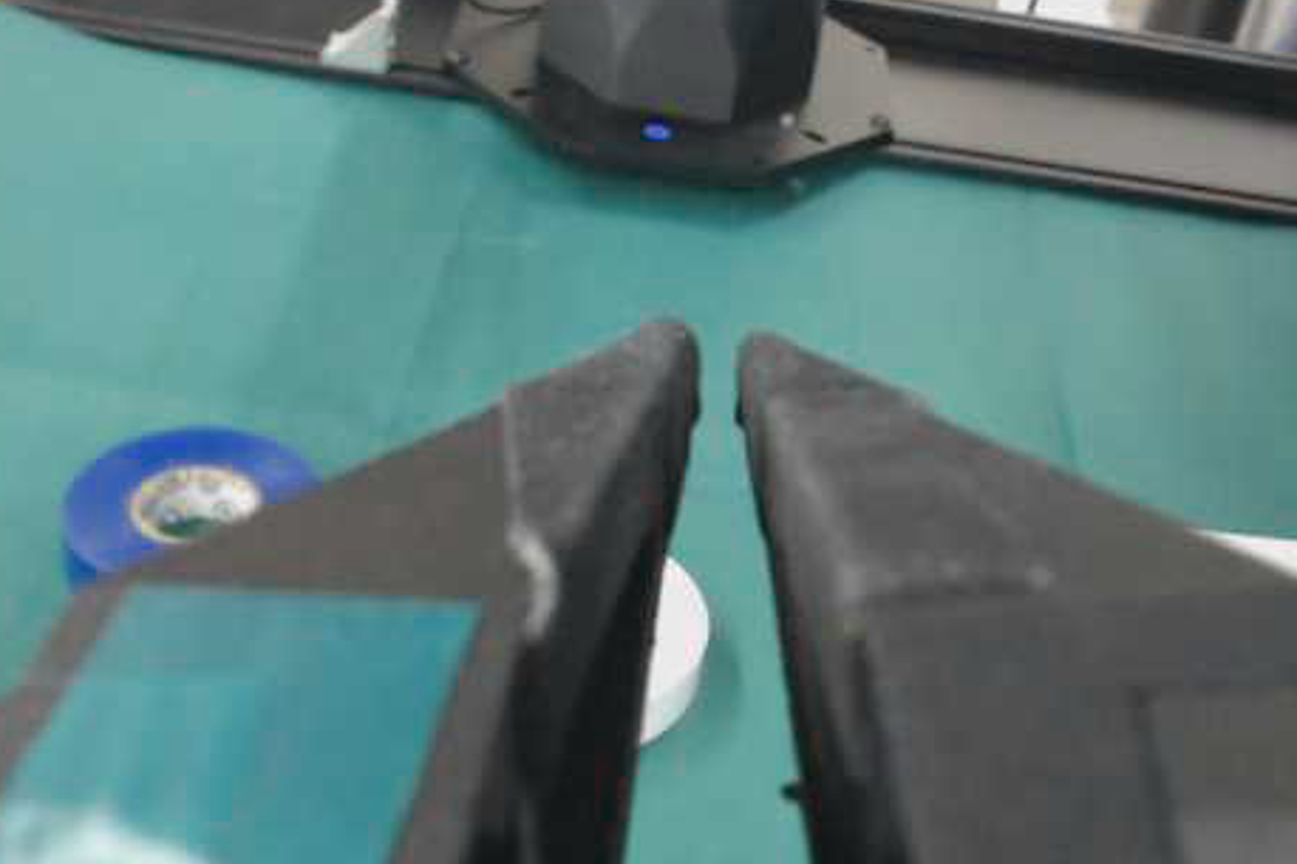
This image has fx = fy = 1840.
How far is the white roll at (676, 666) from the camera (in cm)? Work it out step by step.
Physical size ≈ 4.7 cm
Edges: (666, 732), (691, 578)
Apparent size = √((691 - 666)² + (732 - 578)²) = 156 px
Distance = focal length · physical size / apparent size = 1840 · 4.7 / 156 = 55.4 cm
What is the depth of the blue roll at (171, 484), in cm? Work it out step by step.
Physical size ≈ 7.0 cm
Edges: (62, 530), (277, 441)
Apparent size = √((277 - 62)² + (530 - 441)²) = 233 px
Distance = focal length · physical size / apparent size = 1840 · 7.0 / 233 = 55.3 cm
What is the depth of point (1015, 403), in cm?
69.1
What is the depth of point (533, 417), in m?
0.121
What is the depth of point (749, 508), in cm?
60.7
